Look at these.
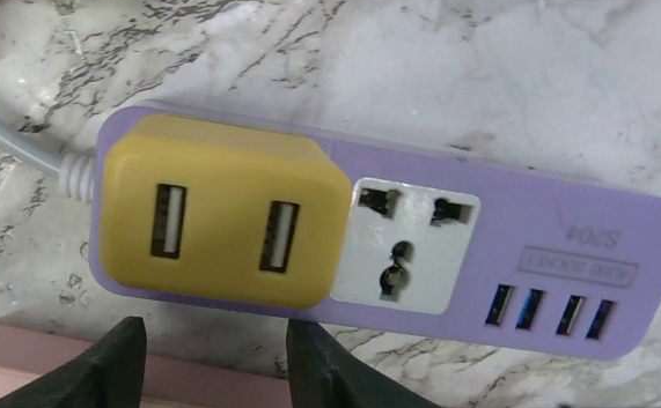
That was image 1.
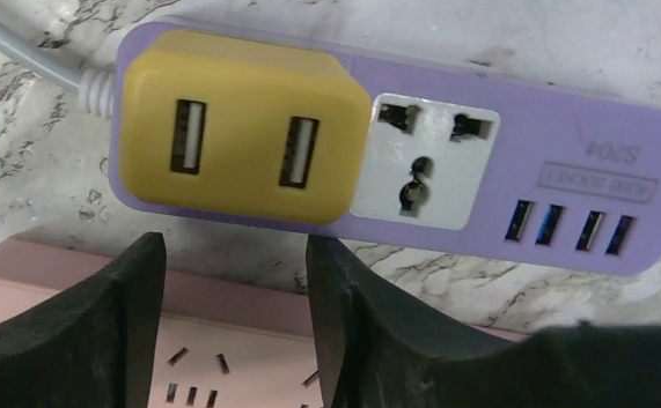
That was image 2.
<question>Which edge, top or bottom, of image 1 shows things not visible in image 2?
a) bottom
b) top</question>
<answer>b</answer>
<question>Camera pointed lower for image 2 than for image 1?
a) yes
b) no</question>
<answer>a</answer>
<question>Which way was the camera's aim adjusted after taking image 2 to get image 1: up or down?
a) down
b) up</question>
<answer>b</answer>
